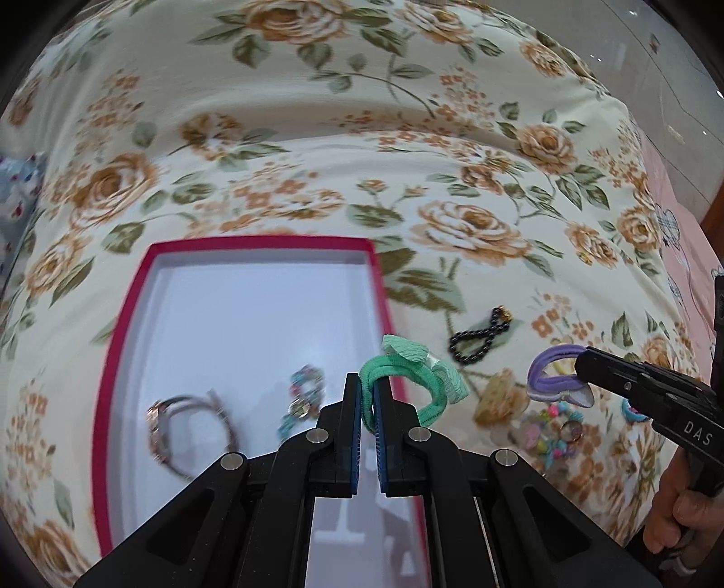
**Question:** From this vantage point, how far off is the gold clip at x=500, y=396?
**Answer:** 17.5 cm.

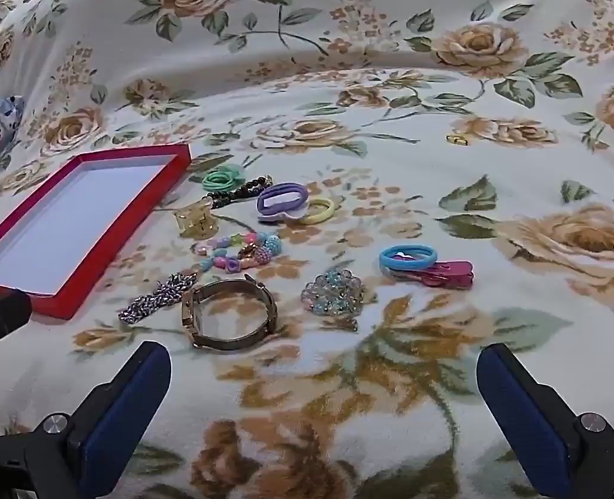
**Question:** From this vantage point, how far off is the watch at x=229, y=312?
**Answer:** 23.9 cm.

